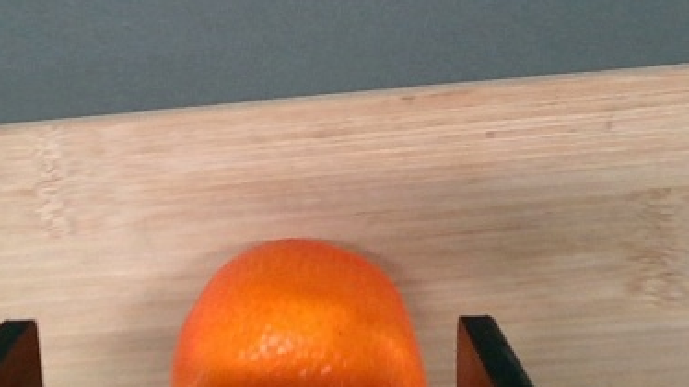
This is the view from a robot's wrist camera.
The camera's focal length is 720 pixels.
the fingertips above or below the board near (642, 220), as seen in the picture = below
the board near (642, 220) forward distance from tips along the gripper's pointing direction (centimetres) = 5.3
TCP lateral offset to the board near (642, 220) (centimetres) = right by 11.5
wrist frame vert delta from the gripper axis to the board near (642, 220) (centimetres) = up by 2.0
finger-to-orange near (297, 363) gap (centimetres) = 1.2
